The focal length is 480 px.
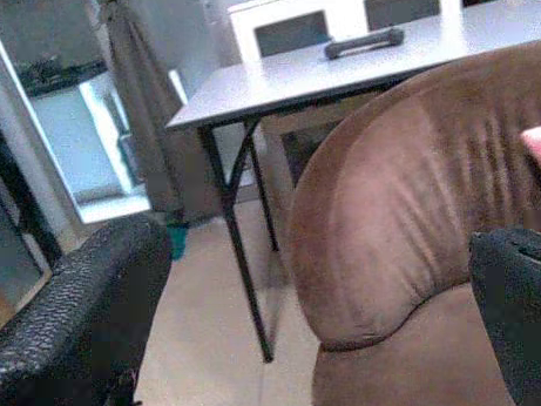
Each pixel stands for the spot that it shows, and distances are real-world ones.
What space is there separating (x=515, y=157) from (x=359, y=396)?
46.3cm

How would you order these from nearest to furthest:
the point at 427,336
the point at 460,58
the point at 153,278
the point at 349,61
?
the point at 153,278
the point at 427,336
the point at 460,58
the point at 349,61

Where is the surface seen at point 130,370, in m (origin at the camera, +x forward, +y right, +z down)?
(0.079, -0.023, 0.028)

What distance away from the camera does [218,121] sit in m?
1.017

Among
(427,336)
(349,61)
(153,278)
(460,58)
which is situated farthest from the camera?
(349,61)

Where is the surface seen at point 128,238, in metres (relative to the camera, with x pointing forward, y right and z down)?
(0.083, -0.024, 0.006)

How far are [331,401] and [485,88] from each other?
57.9 cm

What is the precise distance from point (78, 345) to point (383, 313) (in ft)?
2.426

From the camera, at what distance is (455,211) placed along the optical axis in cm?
81.3

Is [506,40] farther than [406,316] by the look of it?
Yes

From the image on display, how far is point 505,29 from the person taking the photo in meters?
1.037

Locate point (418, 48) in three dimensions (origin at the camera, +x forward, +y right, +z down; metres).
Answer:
(1.080, 0.338, -0.351)

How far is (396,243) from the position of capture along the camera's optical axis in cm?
77.2

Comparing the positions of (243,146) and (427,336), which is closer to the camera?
(427,336)

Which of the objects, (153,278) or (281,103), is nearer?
(153,278)

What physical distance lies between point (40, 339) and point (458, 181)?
2.718 feet

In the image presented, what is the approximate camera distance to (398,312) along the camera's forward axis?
779 mm

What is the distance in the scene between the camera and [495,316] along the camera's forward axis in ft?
0.290

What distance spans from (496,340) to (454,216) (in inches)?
30.53

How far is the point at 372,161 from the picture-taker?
0.782 meters

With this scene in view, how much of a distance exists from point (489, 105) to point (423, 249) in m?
0.272

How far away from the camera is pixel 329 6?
150.1 cm

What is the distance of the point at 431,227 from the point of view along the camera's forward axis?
80.5 cm
